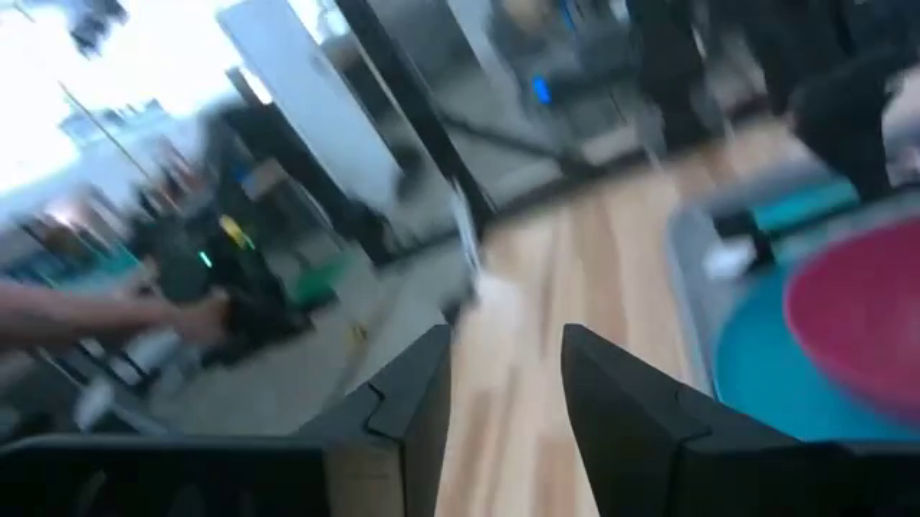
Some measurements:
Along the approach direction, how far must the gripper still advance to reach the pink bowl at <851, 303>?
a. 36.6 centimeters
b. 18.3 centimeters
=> b
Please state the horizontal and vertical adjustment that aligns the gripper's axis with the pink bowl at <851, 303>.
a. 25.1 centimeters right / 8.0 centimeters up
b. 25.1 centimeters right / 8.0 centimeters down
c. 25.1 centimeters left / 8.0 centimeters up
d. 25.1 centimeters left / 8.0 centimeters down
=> b
